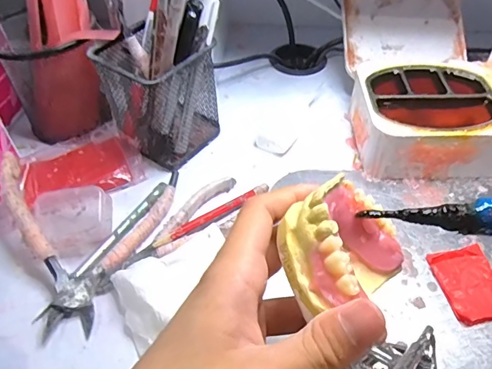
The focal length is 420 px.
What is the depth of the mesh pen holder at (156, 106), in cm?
37.0
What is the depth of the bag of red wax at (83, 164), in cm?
37.0
